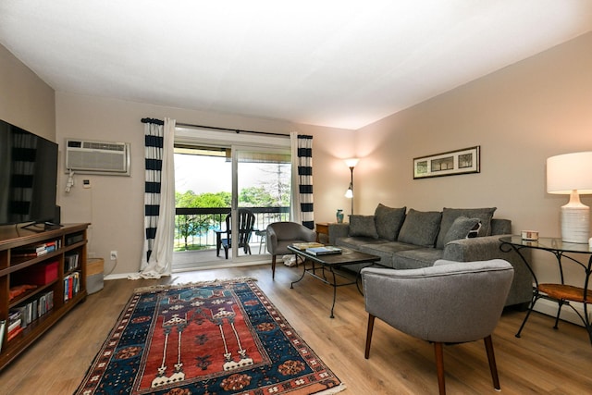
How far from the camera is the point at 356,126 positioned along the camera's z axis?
493 centimetres

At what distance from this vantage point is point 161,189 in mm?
3729

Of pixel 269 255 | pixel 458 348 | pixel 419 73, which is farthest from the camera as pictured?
pixel 269 255

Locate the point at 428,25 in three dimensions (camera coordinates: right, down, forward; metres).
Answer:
(1.02, -1.32, 2.06)

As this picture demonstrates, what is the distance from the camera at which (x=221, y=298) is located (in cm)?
280

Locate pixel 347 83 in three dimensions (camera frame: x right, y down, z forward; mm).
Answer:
(599, -1327, 3131)

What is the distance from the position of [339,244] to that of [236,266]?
165cm

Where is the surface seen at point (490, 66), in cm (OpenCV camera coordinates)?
(198, -133, 273)

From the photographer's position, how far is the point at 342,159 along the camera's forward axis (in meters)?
5.05

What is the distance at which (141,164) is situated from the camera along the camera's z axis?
12.3ft

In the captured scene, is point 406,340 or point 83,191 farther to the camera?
point 83,191

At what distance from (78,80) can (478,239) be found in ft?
14.5

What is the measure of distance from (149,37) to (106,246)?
2.71 meters

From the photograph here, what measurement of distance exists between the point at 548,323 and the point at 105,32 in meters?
4.35

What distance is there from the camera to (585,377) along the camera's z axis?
60.6 inches

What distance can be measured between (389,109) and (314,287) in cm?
280

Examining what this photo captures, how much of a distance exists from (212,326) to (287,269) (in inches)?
76.0

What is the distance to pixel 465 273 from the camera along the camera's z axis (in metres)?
1.29

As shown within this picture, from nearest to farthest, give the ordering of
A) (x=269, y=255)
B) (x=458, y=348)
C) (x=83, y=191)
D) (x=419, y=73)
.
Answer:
1. (x=458, y=348)
2. (x=419, y=73)
3. (x=83, y=191)
4. (x=269, y=255)

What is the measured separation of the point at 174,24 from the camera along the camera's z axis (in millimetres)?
2064

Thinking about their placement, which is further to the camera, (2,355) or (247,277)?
(247,277)

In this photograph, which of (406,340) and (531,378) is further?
(406,340)

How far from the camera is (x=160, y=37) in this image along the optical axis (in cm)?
222
